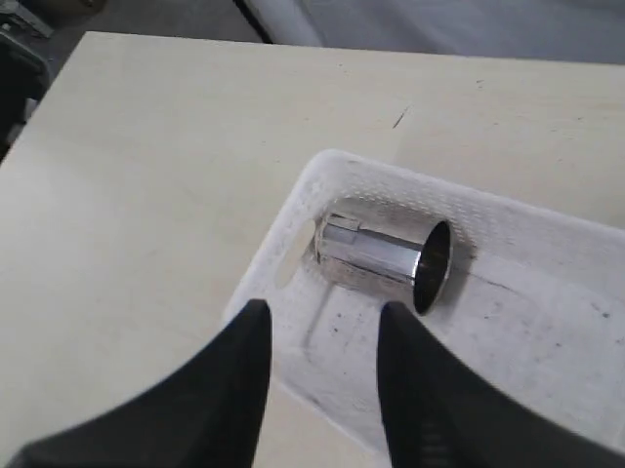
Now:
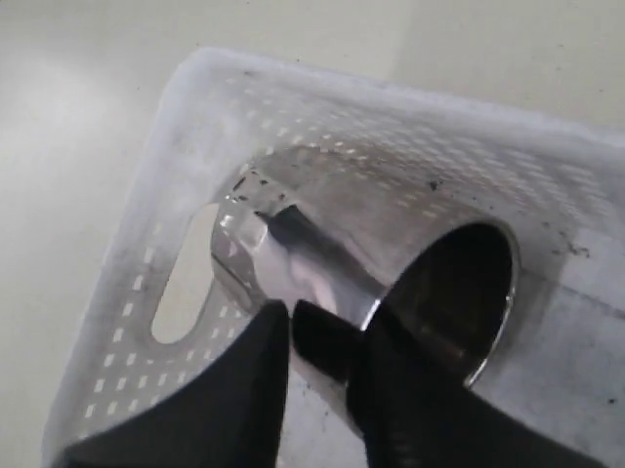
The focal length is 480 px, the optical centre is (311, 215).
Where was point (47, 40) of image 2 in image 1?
[115, 121]
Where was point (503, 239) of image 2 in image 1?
[445, 244]
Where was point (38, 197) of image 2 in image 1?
[98, 230]
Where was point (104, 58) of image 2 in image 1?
[176, 142]
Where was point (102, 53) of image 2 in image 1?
[174, 138]
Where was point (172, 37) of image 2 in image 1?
[239, 137]
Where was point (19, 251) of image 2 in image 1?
[72, 269]
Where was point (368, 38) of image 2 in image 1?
[375, 157]
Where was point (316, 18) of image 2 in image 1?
[345, 142]
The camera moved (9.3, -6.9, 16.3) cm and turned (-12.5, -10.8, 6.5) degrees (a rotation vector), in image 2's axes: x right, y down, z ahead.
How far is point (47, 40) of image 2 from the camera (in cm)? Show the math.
In image 1: (115, 121)
Lens distortion: small
Corrected for the turn = (115, 121) rotated by (12.5, 10.8, -6.5) degrees = (190, 33)
Parallax in x = 190 - 47 = 143 px
Pixels from centre = 190 - 311 = -121 px
Depth = (focal length × move right - pixels from centre × move ahead) / parallax = (480 × 9.3 - (-121) × 16.3) / 143 = (4464 - (-1972.3)) / 143 = 6436.3 / 143 = 45.0 cm
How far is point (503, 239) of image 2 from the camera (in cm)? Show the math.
In image 1: (445, 244)
Lens distortion: small
Corrected for the turn = (445, 244) rotated by (12.5, 10.8, -6.5) degrees = (549, 114)
Parallax in y = 114 - 239 = -125 px
Pixels from centre = 114 - 215 = -101 px
Depth = (focal length × move down - pixels from centre × move ahead) / parallax = (480 × (-6.9) - (-101) × 16.3) / (-125) = (-3312 - (-1646.3)) / (-125) = -1665.7 / (-125) = 13.3 cm
